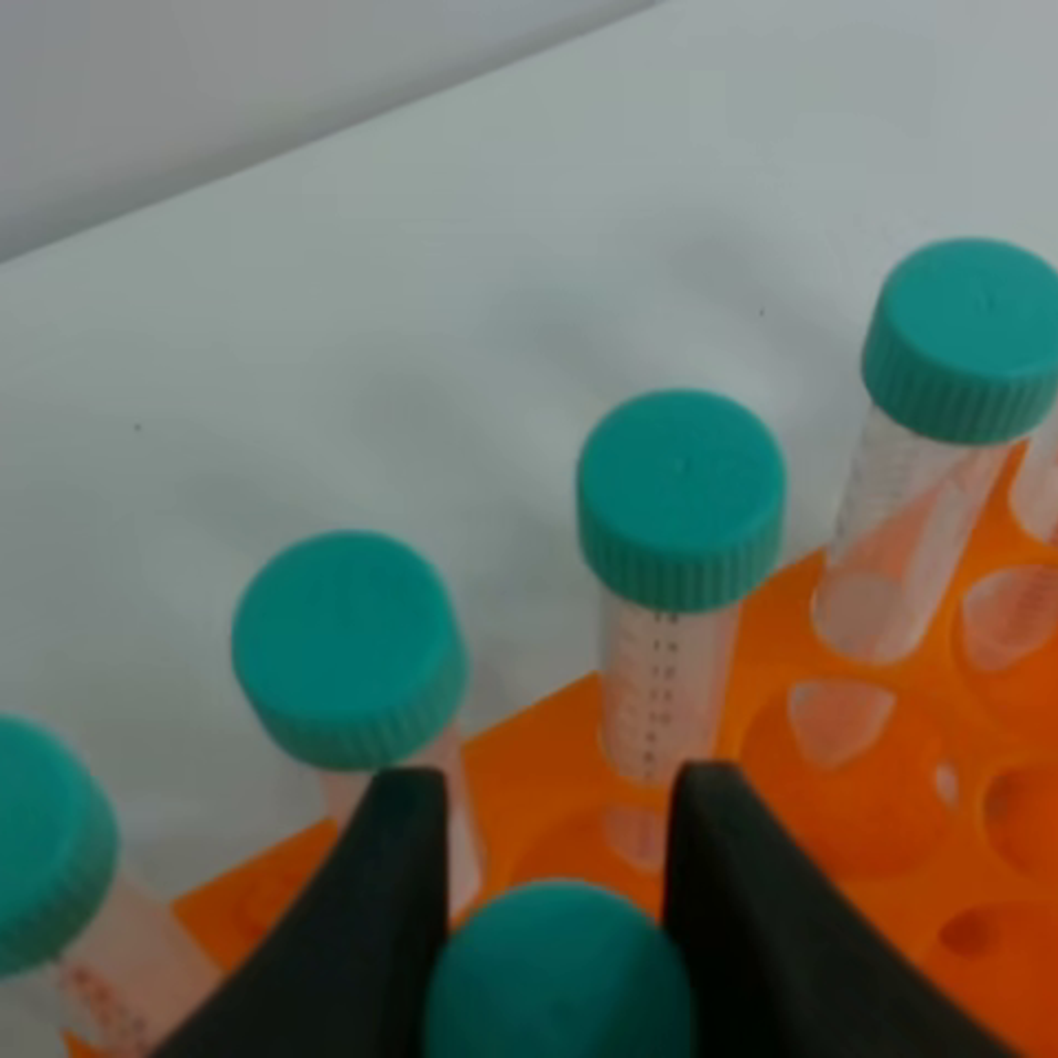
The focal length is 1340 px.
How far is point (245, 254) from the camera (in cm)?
34.4
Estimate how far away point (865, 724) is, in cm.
20.1
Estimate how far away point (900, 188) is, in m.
0.35
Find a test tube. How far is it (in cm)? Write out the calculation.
Position in the image: (554, 975)
Edge pixels: (435, 969), (684, 969)
Span in the image = 684 - 435 = 249 px
Real span ~ 2.0 cm
Distance = focal length * real span / span in the image = 1340 * 2.0 / 249 = 10.8 cm
